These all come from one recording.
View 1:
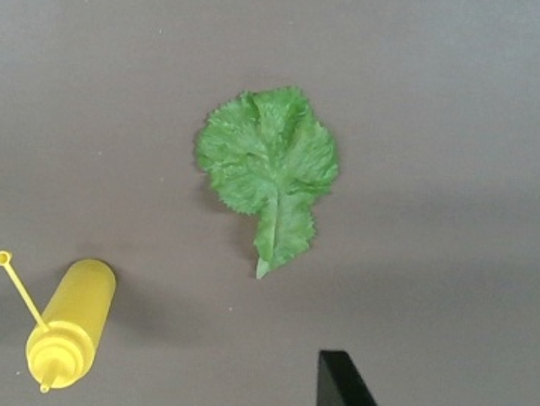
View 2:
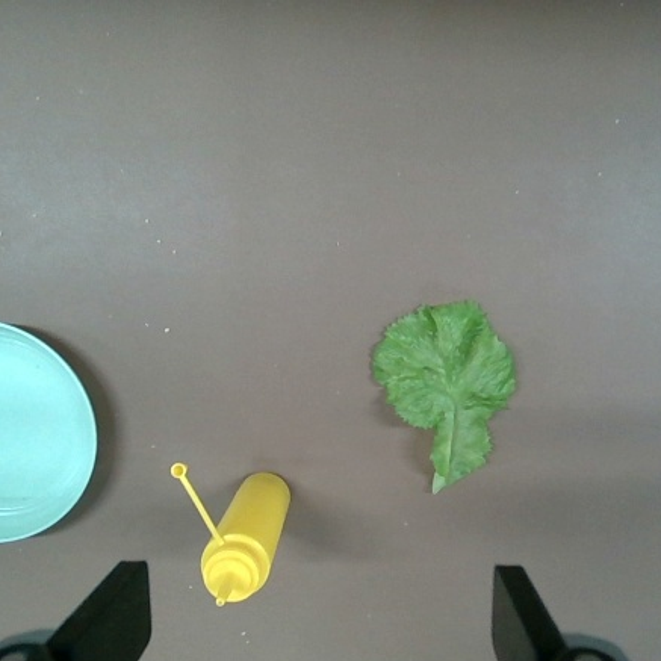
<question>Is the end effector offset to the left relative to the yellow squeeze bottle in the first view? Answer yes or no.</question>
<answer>no</answer>
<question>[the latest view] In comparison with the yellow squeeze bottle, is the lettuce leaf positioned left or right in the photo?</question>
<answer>right</answer>
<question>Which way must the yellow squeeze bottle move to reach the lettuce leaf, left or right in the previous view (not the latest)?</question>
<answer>right</answer>
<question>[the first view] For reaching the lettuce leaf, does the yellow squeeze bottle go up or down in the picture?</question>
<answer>up</answer>
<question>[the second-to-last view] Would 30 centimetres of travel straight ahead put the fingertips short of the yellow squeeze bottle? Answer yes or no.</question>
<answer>no</answer>
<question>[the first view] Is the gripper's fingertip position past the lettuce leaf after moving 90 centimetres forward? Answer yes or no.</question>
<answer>yes</answer>
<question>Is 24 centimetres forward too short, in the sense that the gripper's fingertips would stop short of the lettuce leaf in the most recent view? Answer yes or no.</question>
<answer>yes</answer>
